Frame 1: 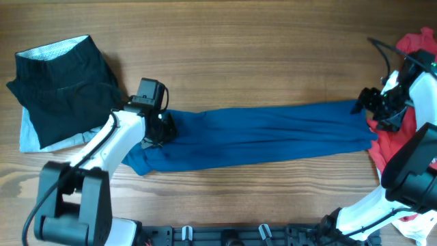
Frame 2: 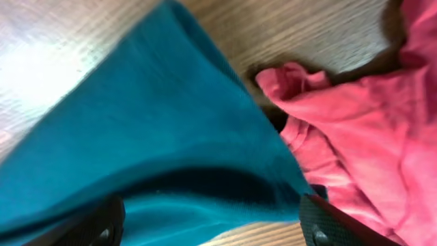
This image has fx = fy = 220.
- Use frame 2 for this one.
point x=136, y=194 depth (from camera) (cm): 17.5
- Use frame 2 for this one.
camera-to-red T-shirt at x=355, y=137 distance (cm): 11.7
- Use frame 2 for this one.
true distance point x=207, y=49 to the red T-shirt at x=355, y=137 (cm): 9.2
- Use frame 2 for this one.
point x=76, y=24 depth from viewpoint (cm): 12.7
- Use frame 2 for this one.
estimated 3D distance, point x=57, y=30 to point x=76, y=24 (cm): 1.4
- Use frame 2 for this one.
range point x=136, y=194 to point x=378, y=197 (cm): 16.8
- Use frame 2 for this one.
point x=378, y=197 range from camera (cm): 13.6
